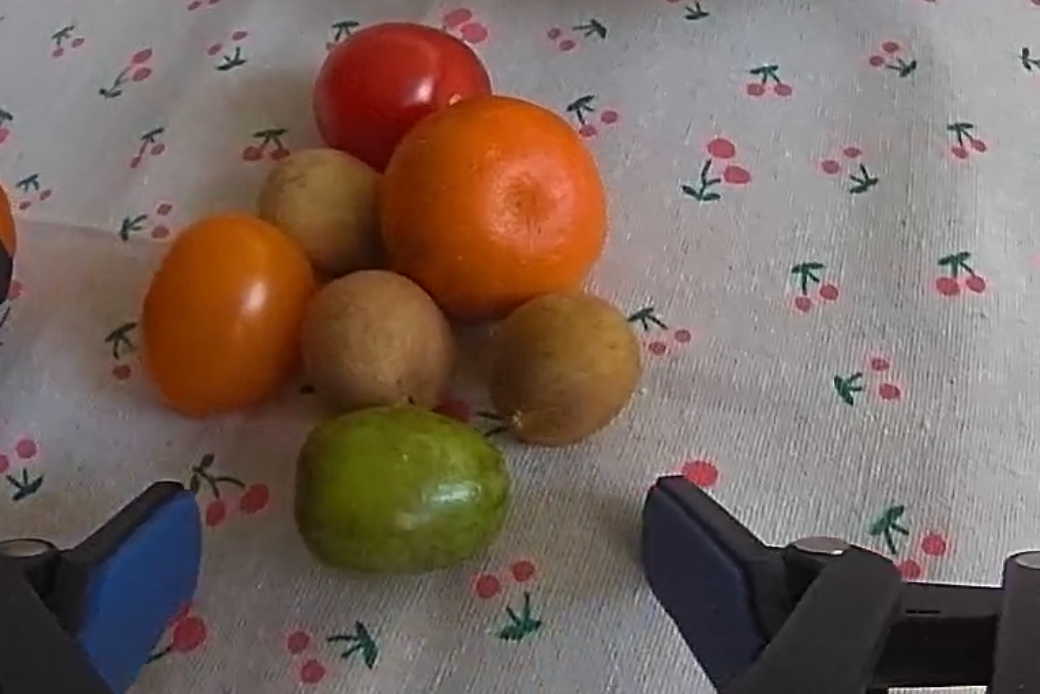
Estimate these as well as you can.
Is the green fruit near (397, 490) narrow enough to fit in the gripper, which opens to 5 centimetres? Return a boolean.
True

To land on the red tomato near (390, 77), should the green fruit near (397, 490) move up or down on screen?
up

